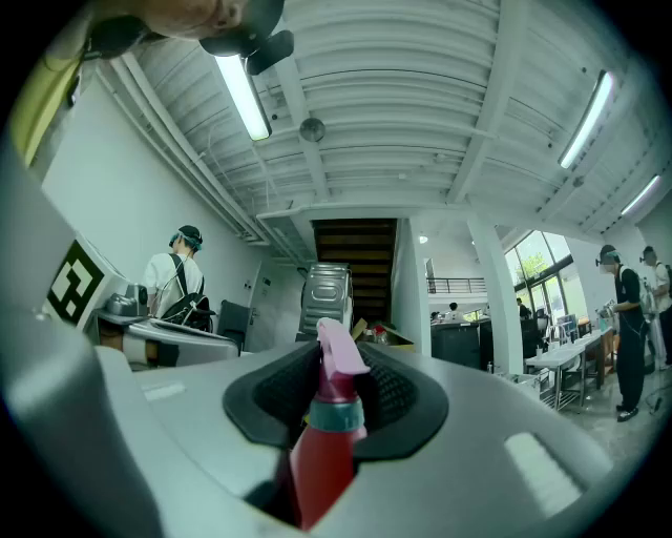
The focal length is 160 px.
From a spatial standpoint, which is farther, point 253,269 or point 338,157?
point 253,269

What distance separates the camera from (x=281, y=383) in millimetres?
63

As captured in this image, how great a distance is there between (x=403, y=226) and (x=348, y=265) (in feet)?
3.673

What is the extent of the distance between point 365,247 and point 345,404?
8.198ft

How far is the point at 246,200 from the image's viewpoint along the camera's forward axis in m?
2.144

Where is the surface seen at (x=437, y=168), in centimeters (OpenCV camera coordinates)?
(112.4, -110.7, 145.7)

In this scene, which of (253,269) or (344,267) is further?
(253,269)

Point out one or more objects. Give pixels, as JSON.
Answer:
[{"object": "spray bottle", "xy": [323, 442]}]

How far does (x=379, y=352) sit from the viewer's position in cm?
9.3

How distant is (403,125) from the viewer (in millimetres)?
1108

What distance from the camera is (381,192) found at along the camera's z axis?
184.9cm

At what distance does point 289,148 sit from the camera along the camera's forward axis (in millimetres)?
1433

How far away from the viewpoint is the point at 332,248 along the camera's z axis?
2615 millimetres

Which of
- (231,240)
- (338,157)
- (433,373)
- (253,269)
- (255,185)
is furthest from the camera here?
(253,269)

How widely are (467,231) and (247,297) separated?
6.901 metres

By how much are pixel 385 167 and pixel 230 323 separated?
9.712ft

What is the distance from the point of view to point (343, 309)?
164.2cm

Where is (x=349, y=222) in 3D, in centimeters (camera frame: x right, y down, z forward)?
(16.1, -65.1, 229.1)
